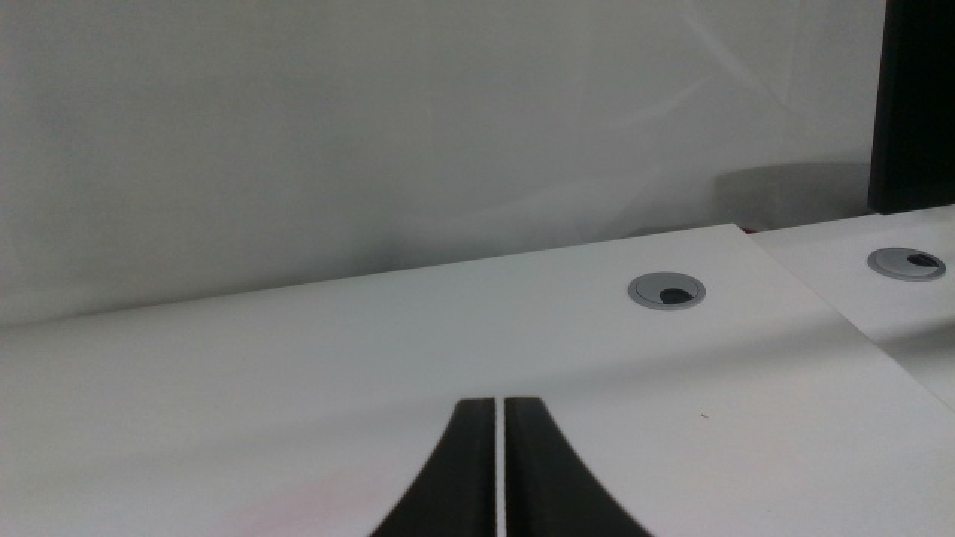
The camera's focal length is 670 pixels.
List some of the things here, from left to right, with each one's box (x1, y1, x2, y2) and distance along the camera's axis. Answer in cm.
gray cable grommet: [628, 273, 706, 310]; 52.1 cm
gray cable grommet: [867, 248, 946, 282]; 55.8 cm
black monitor: [868, 0, 955, 213]; 39.1 cm

